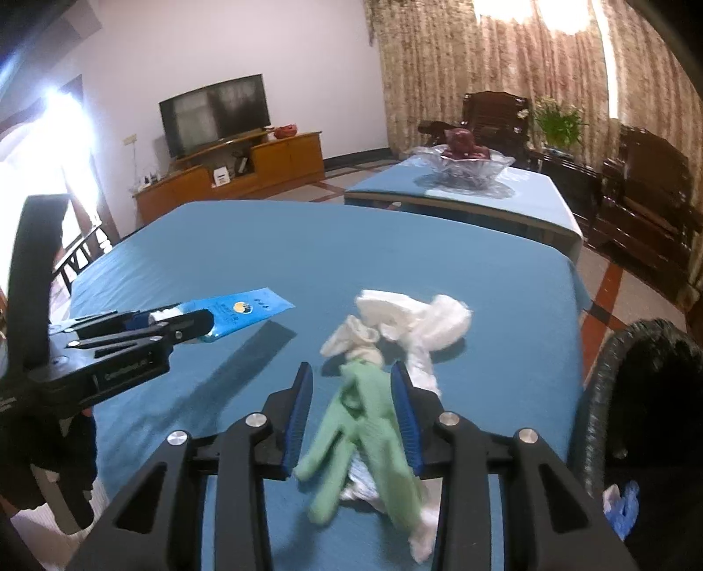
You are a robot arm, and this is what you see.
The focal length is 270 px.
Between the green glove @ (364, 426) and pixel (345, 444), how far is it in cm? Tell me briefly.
Close to 1.6 centimeters.
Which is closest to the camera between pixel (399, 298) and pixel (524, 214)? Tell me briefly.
Pixel (399, 298) is closer to the camera.
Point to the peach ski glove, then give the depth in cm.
The camera can't see the peach ski glove from here.
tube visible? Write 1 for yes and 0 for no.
1
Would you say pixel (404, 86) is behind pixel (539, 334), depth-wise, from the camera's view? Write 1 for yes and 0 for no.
1
